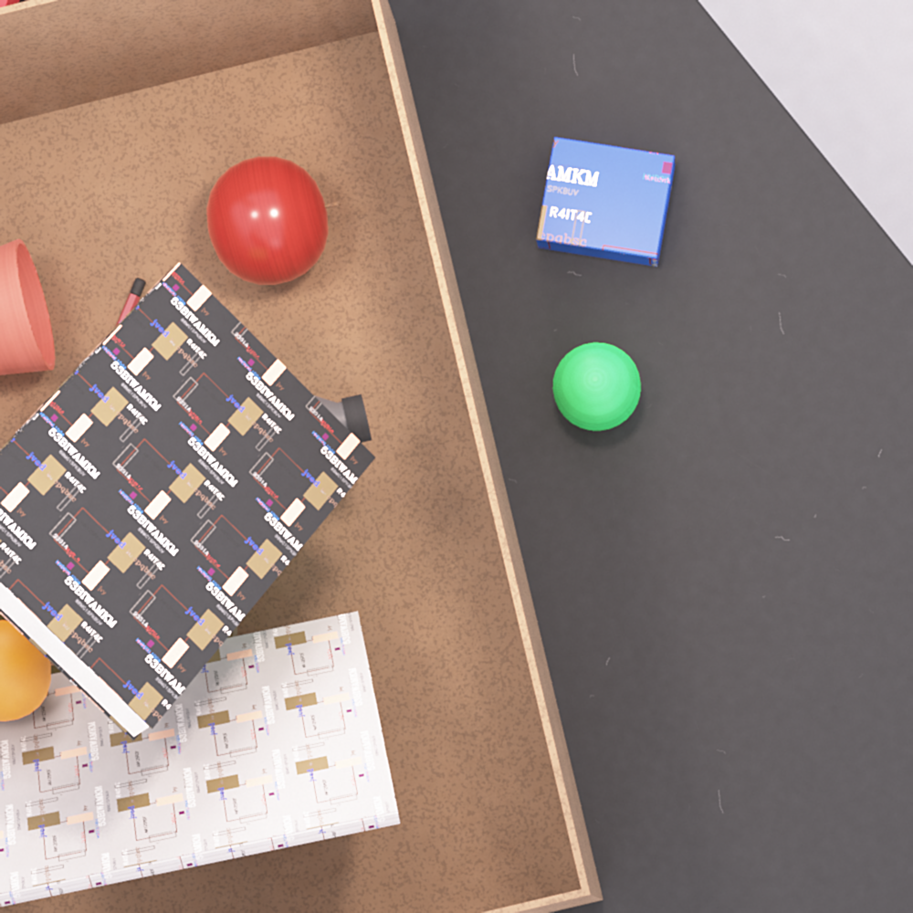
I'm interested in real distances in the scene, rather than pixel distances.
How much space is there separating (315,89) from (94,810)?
0.54 metres

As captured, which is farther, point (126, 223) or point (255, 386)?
point (126, 223)

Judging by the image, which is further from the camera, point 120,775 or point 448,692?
point 448,692

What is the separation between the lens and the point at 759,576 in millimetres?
2064

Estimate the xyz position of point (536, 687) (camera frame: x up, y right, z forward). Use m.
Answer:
(-0.134, 0.046, 1.845)

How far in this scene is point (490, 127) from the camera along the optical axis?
2.12 m

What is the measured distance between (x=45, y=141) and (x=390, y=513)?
0.35m

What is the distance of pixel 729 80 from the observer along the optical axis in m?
2.12

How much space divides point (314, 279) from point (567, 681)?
0.32 meters

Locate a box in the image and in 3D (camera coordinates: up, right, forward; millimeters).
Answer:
[605, 202], at (166, 98, 2082)

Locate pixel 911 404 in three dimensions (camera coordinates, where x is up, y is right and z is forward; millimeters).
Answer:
(34, 296, 2073)

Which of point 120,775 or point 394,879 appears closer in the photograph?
point 120,775

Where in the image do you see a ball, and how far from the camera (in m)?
(596,386), 2.034 m

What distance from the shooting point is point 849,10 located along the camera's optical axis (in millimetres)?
3024

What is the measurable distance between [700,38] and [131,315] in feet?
1.52

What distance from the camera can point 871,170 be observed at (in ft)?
9.84

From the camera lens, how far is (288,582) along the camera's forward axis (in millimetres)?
2085

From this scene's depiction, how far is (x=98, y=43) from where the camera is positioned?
79.82 inches

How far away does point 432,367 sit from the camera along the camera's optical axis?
209.9 centimetres
